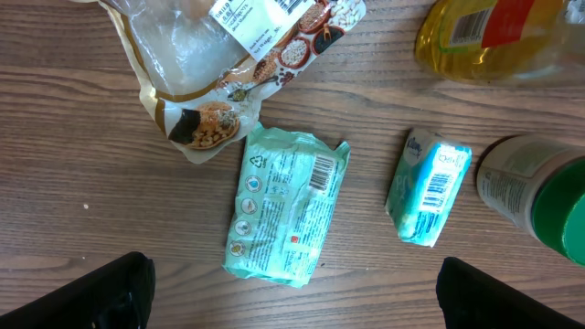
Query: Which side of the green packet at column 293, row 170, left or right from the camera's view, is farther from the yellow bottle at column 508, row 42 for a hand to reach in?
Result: left
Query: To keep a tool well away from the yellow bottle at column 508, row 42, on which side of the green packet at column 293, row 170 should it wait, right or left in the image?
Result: left
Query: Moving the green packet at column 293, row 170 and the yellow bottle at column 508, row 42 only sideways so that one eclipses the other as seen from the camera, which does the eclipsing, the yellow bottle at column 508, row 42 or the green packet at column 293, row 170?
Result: the yellow bottle
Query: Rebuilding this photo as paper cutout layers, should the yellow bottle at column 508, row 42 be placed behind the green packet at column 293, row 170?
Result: no
